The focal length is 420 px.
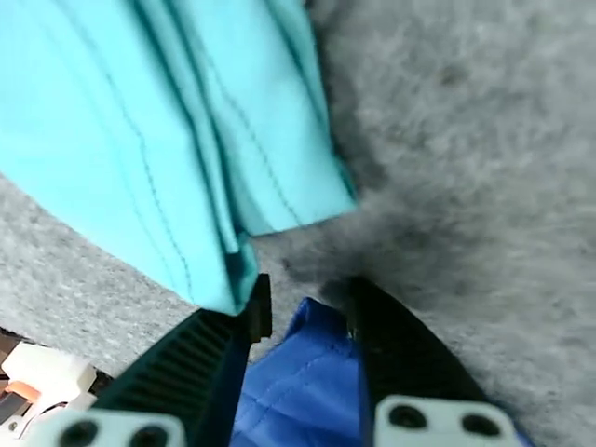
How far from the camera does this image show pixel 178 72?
84mm

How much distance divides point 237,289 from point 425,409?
2.24 inches

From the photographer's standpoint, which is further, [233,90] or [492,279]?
[492,279]

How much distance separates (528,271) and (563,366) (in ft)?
0.148

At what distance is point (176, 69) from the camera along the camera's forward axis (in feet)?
0.274

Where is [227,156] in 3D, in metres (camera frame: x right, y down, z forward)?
(-0.013, -0.014, 0.095)

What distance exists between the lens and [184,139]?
9.0cm

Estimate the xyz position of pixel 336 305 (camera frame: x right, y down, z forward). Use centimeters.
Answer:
(1.6, 2.8, 13.5)

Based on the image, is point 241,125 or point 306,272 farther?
point 306,272

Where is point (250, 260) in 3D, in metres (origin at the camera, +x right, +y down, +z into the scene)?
(-0.010, 0.012, 0.116)

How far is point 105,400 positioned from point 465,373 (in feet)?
0.241

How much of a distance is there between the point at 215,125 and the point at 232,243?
31 mm

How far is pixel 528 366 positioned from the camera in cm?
13.4

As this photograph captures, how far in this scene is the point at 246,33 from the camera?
3.04 inches

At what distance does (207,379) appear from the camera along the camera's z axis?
0.295ft

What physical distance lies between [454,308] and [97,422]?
0.317 feet

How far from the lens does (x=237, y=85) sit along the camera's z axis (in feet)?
0.275

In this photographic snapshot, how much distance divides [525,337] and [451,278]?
0.105 ft

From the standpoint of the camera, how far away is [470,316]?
12.5cm

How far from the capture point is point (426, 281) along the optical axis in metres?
0.120
